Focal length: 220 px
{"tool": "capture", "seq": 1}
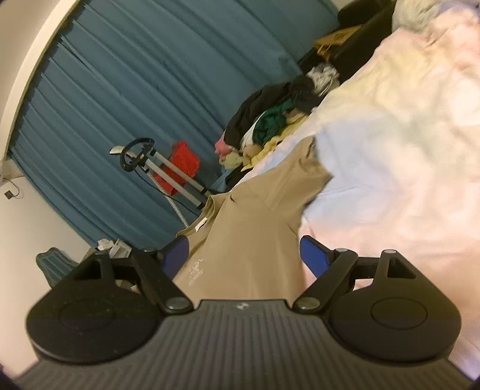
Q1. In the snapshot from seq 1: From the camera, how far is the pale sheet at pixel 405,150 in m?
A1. Along the camera's viewing axis, the pale sheet at pixel 405,150 is 0.24 meters out.

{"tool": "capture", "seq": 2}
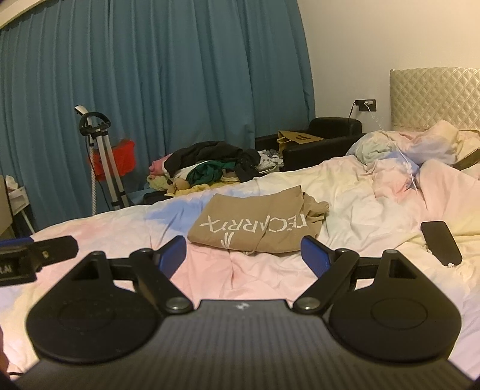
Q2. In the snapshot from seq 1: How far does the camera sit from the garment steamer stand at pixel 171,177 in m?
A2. The estimated depth of the garment steamer stand at pixel 171,177 from the camera is 1.26 meters.

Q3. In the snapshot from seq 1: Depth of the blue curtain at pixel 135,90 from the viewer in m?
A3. From where the picture was taken, the blue curtain at pixel 135,90 is about 1.40 meters away.

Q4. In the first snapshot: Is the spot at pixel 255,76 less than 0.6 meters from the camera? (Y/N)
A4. N

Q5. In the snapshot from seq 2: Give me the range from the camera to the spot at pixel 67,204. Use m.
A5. The spot at pixel 67,204 lies at roughly 1.45 meters from the camera.

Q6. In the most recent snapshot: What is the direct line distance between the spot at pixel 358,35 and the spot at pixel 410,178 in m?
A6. The real-world distance between the spot at pixel 358,35 and the spot at pixel 410,178 is approximately 1.37 meters.

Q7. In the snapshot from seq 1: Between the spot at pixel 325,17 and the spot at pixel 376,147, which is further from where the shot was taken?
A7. Checking the spot at pixel 376,147 against the spot at pixel 325,17, the farther from the camera turns out to be the spot at pixel 325,17.

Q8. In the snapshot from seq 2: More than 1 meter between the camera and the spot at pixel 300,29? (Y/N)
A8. Y

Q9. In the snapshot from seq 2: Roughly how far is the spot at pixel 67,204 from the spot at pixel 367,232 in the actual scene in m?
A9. The distance of the spot at pixel 67,204 from the spot at pixel 367,232 is about 2.03 meters.

